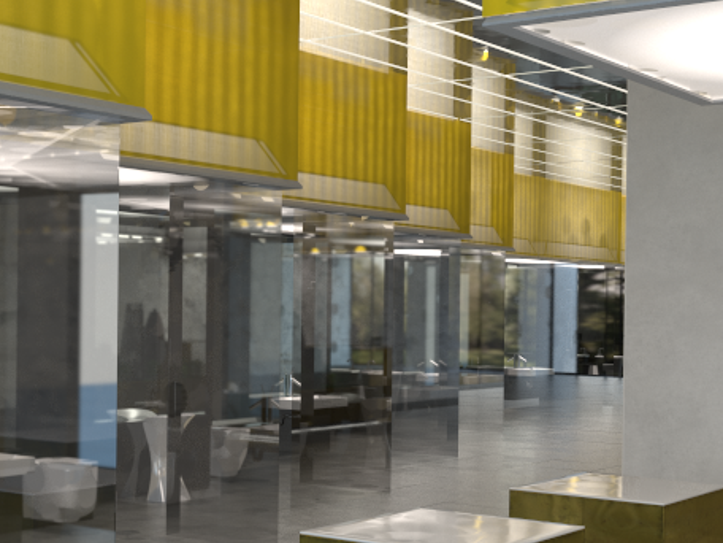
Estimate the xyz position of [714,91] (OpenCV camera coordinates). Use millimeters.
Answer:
(2426, -1246, 9808)

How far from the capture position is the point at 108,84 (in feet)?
29.0

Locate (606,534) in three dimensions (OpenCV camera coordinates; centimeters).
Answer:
(188, 205, 1079)

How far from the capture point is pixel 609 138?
26772mm

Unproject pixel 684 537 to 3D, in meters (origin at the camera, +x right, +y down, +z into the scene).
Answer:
(2.50, 2.09, 10.92)

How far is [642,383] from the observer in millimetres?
13893

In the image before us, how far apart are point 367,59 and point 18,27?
1032 cm

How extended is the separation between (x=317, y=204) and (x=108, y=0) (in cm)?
878

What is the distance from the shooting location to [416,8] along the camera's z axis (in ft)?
49.6

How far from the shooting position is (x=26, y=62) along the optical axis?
822cm

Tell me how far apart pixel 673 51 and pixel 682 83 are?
1.19m

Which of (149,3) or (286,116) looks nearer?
(149,3)

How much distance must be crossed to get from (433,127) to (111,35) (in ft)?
48.2

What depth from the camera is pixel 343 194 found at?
1802 cm

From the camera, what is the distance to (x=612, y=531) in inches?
424

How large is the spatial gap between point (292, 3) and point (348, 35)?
7.58 feet

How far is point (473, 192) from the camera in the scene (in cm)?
2779

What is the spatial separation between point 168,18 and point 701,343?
6012 millimetres

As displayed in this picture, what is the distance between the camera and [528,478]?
2131 centimetres
